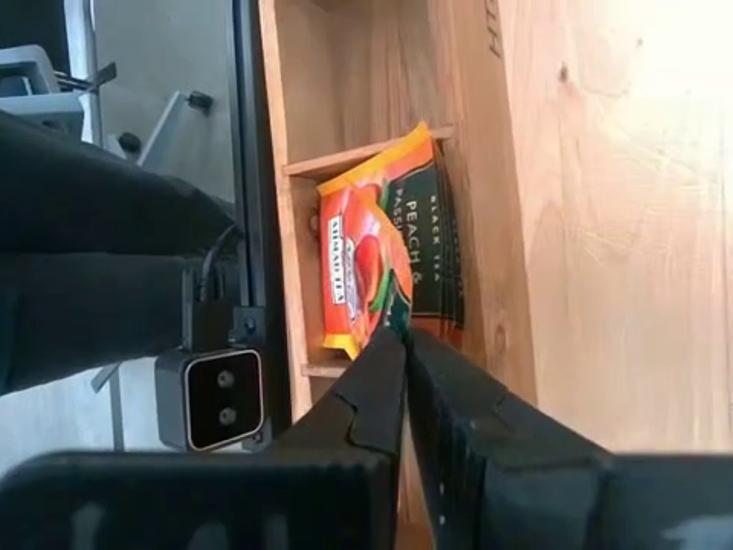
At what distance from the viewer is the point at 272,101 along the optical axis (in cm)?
19.0

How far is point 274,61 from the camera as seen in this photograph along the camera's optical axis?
0.189 metres

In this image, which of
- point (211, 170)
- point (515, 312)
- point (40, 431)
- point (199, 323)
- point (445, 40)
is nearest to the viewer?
point (445, 40)

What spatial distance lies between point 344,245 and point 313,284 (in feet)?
0.088

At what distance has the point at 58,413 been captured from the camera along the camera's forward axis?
2.112m

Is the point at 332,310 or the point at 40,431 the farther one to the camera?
the point at 40,431

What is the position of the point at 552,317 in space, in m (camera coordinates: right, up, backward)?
(0.069, -0.016, -0.185)

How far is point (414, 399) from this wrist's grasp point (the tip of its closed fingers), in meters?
0.014

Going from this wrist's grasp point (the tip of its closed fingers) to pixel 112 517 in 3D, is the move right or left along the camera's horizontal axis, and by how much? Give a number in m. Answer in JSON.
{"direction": "left", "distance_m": 0.028}

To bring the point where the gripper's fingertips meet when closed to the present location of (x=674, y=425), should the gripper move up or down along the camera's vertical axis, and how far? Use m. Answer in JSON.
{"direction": "down", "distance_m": 0.032}

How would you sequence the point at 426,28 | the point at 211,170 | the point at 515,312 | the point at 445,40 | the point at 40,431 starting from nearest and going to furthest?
the point at 445,40 < the point at 515,312 < the point at 426,28 < the point at 211,170 < the point at 40,431

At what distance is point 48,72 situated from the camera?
1.100 meters

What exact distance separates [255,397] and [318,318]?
0.268 ft

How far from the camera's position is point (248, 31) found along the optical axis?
0.259m

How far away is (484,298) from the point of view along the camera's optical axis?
0.152 metres

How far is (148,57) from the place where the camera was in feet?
5.261

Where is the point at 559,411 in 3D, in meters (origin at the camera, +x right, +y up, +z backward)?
(0.072, -0.051, -0.186)

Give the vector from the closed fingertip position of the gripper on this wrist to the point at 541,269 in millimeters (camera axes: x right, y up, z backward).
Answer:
(56, 21, -77)

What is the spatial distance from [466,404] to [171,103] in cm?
164.6

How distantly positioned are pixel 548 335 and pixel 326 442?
0.475ft

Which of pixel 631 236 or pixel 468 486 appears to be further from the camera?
pixel 631 236

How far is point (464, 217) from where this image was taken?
150 mm

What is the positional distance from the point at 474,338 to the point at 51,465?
0.425 ft

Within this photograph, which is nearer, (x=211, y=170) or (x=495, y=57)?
(x=495, y=57)

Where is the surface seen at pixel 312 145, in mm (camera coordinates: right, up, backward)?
(-22, 52, -199)

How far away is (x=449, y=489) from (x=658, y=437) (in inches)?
5.01

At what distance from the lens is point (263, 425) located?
254 millimetres
